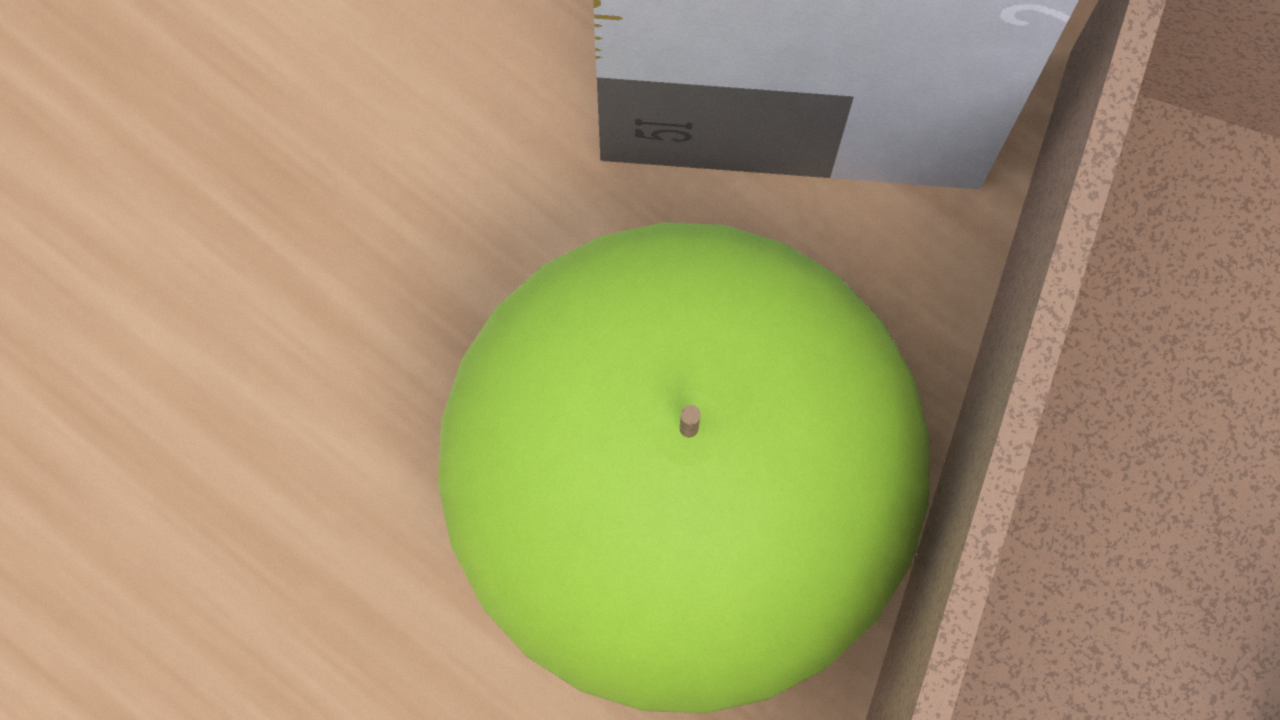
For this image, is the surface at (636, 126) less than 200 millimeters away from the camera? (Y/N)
N

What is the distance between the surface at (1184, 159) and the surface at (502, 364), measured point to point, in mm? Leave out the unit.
124

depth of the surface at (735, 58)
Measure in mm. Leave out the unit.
340

